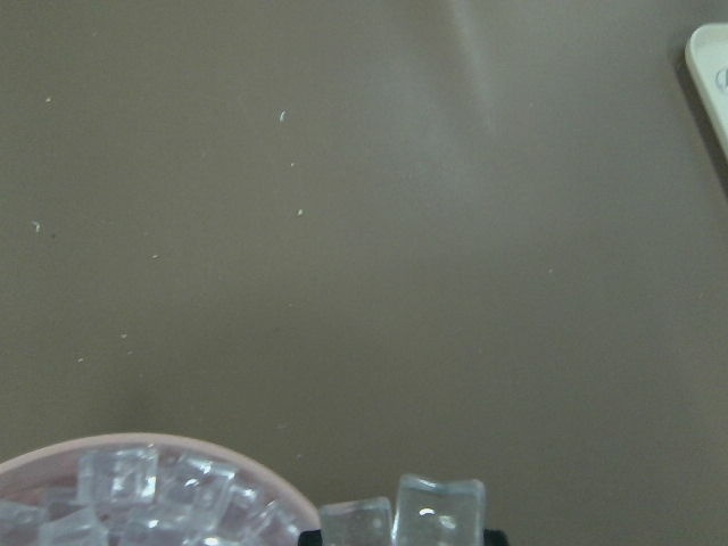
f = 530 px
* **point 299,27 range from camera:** 0.386 m
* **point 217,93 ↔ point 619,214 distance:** 0.297 m
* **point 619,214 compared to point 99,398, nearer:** point 99,398
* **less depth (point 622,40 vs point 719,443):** point 719,443
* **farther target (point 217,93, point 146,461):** point 217,93
